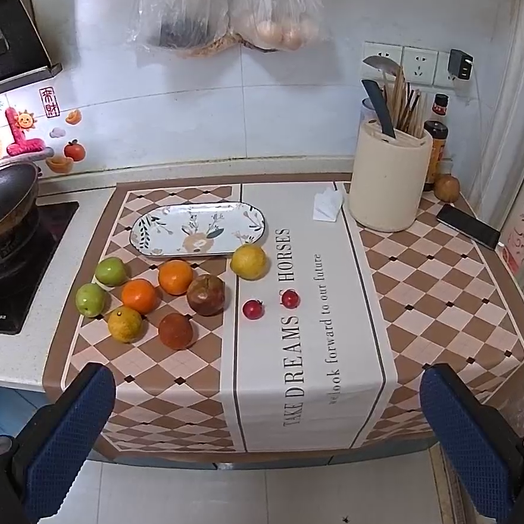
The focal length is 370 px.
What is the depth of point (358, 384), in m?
0.522
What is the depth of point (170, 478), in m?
1.064
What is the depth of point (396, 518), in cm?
95.2
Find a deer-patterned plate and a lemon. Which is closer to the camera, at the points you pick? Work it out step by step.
Deer-patterned plate: pixel (192, 228), depth ≈ 76.0 cm
Lemon: pixel (248, 260), depth ≈ 63.5 cm
Comparison: 63.5 < 76.0
Closer to the camera: lemon
